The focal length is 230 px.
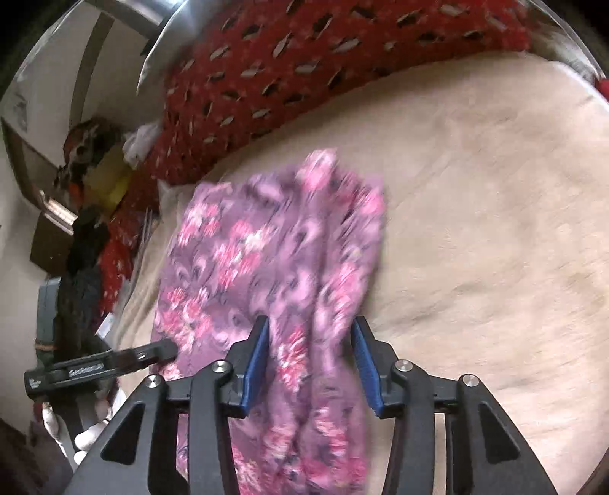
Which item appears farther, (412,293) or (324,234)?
(324,234)

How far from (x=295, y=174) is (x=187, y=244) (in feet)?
0.445

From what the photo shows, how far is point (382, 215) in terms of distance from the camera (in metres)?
0.145

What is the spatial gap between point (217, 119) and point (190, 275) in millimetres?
398

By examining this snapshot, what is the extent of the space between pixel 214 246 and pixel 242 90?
0.355 meters

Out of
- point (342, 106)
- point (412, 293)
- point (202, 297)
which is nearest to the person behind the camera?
point (412, 293)

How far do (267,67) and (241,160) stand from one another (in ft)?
0.607

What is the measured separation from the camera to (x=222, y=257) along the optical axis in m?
0.187

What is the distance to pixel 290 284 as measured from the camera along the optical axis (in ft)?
0.437

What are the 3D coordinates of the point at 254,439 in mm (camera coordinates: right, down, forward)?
(-31, 103, 104)

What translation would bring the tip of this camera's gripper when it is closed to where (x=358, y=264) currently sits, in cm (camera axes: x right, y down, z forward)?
(2.7, -3.4, 0.2)

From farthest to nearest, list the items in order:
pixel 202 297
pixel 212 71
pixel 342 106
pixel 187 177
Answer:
pixel 187 177, pixel 212 71, pixel 342 106, pixel 202 297

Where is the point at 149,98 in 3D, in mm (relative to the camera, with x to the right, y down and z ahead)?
(-581, -593, 550)

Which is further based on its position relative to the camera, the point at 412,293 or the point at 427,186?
the point at 427,186

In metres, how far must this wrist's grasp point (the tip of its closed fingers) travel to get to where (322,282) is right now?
0.025

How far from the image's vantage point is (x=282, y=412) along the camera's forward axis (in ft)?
0.332

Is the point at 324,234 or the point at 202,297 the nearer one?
the point at 324,234

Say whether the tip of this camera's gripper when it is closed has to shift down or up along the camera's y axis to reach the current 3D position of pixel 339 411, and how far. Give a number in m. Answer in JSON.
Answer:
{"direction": "down", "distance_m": 0.037}

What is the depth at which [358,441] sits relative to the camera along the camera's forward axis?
0.293 feet

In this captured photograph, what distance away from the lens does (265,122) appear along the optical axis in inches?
16.51

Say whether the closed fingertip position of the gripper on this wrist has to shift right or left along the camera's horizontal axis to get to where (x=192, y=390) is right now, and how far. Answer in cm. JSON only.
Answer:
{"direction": "left", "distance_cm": 3.9}

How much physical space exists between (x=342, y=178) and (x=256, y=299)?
10.4 cm

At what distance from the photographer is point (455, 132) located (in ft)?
0.473

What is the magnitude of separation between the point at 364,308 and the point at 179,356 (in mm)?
168

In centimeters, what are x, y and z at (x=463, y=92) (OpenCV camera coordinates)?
(16.0, -17.4, 15.4)

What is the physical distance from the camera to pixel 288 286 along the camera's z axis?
134 millimetres

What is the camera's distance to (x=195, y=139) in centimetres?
47.4
